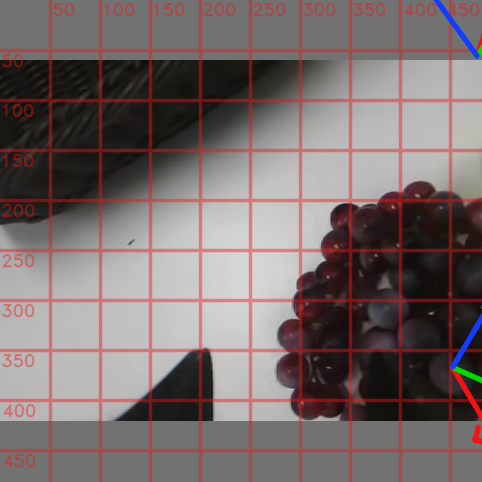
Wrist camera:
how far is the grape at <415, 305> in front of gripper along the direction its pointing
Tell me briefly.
Looks like 10.4 cm.
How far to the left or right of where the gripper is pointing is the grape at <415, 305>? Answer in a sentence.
My estimate is 6.5 cm right.
